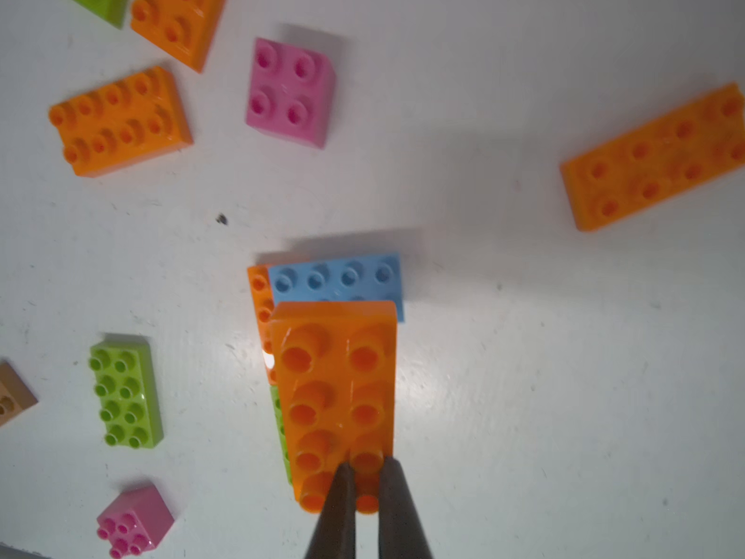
How long is the lime brick seen at (121, 360), measured along its longest visible side? (in cm) Digits only.
5.2
Does the lime brick seen at (121, 360) stretch wider than 1cm? Answer yes or no.
Yes.
Tell me how far it is between the lime brick seen at (121, 360) and the orange brick seen at (695, 143). (in cm) Digits only.
22.2
